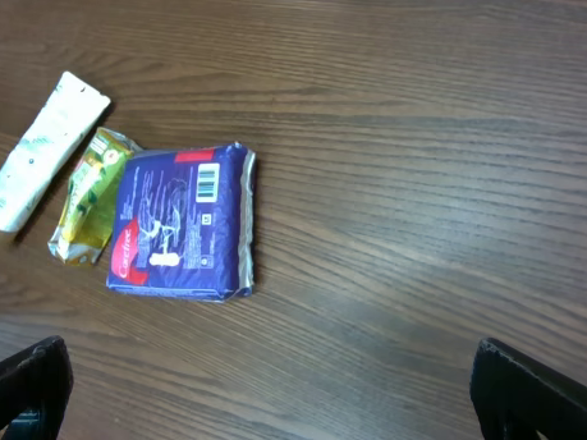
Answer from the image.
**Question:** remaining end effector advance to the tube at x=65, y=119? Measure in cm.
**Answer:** 37.4 centimetres

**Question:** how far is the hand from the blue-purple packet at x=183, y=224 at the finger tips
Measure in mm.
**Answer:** 258 millimetres

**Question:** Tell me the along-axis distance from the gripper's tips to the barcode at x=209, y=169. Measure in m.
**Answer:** 0.254 metres

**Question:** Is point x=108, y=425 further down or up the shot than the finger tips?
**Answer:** down

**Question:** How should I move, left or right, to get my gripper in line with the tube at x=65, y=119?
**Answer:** left

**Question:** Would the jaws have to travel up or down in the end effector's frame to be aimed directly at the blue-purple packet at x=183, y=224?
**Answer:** down

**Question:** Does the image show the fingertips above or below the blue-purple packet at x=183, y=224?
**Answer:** below

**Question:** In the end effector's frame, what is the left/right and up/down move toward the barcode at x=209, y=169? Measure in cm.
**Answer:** left by 5.1 centimetres and down by 4.3 centimetres

